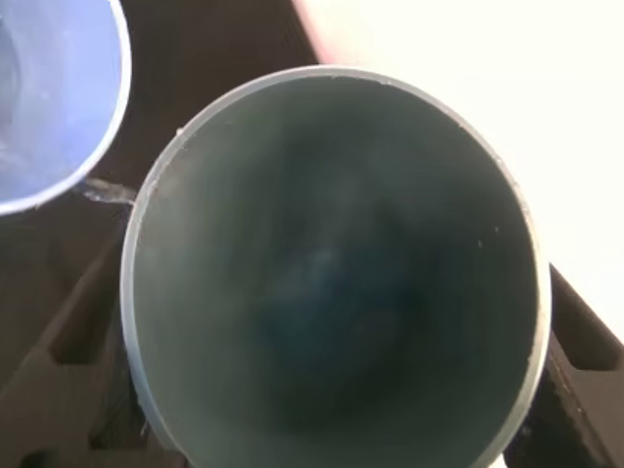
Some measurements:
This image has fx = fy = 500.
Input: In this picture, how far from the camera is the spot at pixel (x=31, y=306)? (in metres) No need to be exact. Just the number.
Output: 0.23
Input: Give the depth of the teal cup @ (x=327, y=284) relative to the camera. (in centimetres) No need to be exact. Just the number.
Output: 13
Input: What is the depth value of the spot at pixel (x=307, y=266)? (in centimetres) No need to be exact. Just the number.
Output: 13
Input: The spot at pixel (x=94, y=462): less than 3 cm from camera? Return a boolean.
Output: False
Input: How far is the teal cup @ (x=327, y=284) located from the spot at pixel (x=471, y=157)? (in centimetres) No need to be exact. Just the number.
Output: 5
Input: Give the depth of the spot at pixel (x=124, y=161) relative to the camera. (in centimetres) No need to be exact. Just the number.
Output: 26
